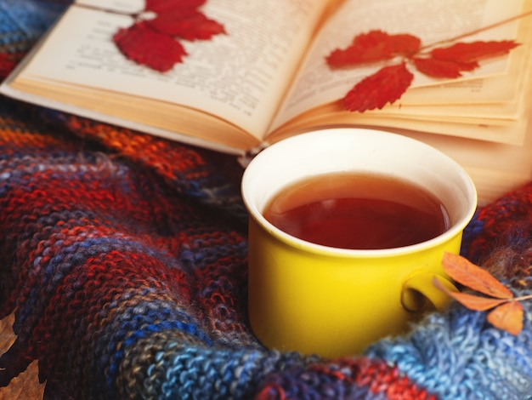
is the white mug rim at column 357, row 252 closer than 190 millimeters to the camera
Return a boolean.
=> false
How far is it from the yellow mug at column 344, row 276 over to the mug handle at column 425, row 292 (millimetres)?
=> 32
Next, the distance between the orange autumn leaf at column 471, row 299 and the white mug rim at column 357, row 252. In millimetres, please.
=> 47
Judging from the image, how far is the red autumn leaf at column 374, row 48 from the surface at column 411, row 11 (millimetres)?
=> 49
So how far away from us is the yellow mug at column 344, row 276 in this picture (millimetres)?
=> 415
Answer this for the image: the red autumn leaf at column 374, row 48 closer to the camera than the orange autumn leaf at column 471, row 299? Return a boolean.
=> false
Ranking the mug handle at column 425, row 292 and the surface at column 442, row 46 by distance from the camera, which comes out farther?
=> surface at column 442, row 46
